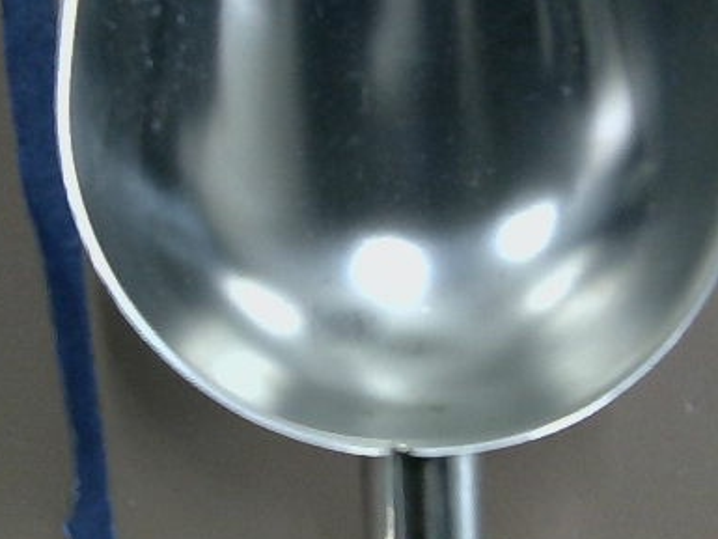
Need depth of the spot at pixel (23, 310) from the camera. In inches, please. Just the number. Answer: 6.4
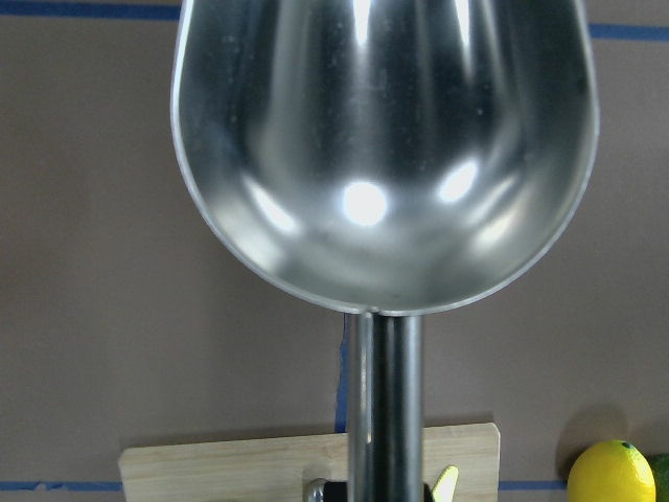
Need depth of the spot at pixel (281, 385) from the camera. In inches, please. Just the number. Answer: 16.3
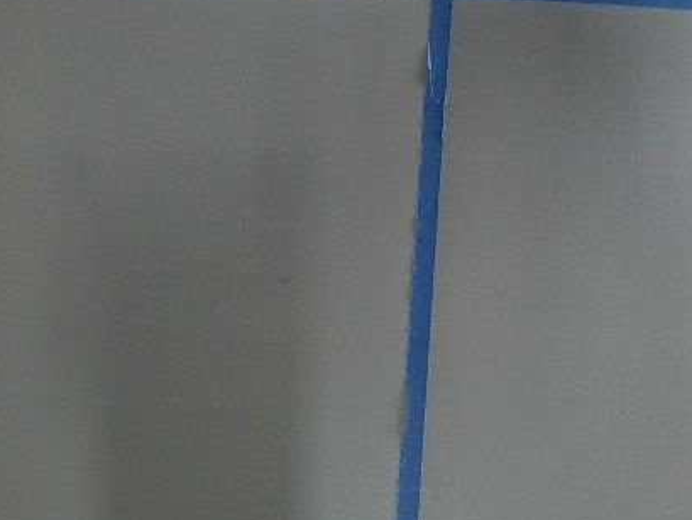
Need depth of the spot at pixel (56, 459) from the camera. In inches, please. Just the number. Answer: 14.3
